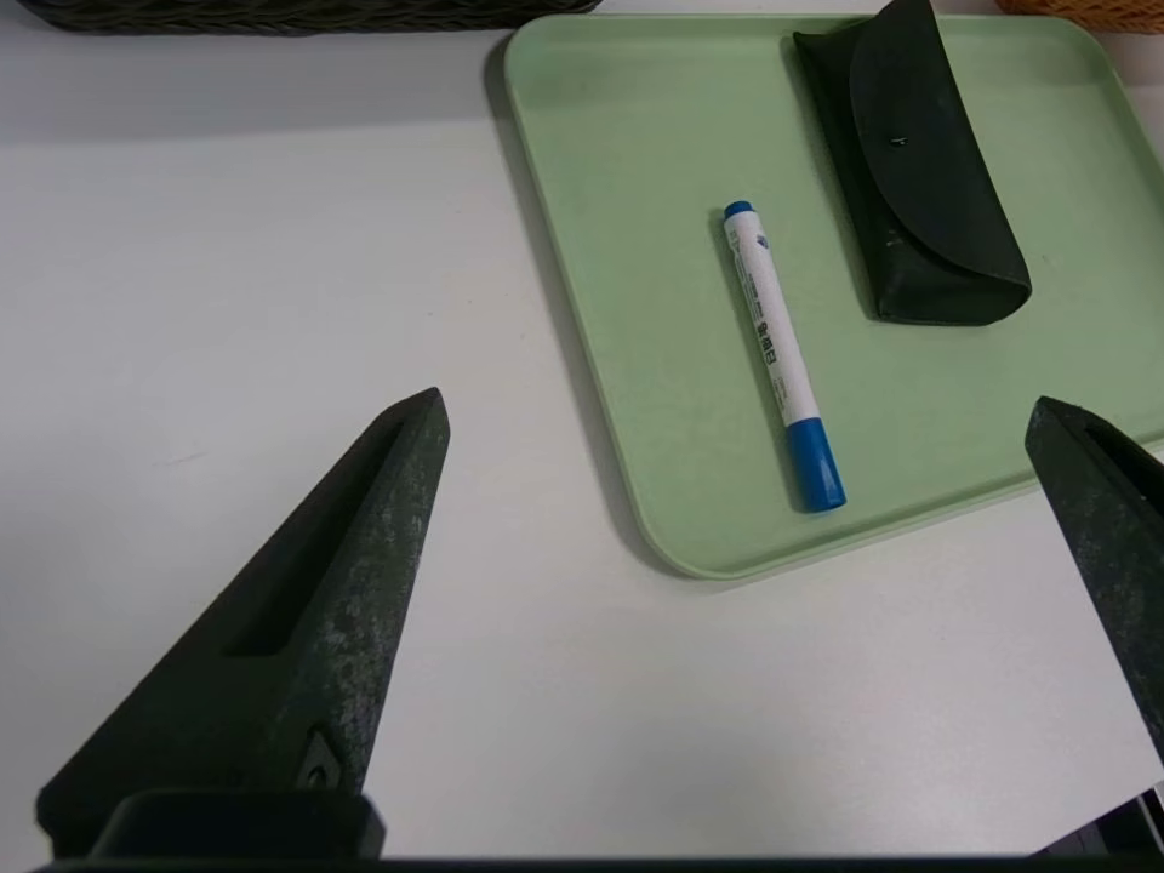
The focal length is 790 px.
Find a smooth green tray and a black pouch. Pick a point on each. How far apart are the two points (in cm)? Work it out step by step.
Smooth green tray: at (661, 104), depth ≈ 37.7 cm
Black pouch: at (931, 226), depth ≈ 36.2 cm
Gap across the image ≈ 14.0 cm
Depth gap = 37.7 - 36.2 = 1.5 cm
Straight-line distance = √(gap across the image² + depth gap²) = √(14.0² + 1.5²) = 14.1 cm
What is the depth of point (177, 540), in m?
0.259
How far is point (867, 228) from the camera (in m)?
0.373
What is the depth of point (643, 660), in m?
0.293
